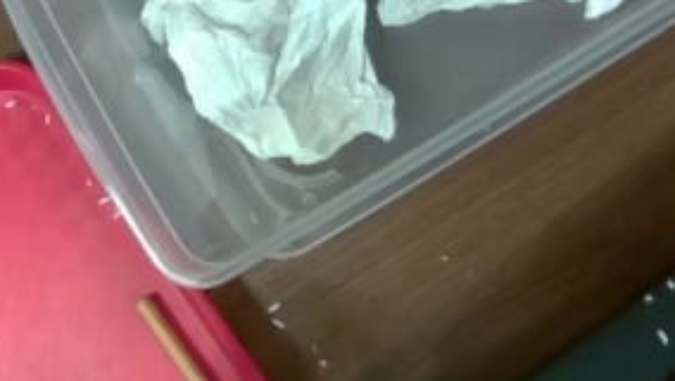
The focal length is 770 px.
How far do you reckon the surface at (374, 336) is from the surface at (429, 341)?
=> 2.4 centimetres
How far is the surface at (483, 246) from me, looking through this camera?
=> 33.6 centimetres
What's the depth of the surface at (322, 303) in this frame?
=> 35.4 centimetres
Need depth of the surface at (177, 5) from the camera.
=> 33.1 centimetres
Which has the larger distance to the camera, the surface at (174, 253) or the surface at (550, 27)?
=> the surface at (550, 27)
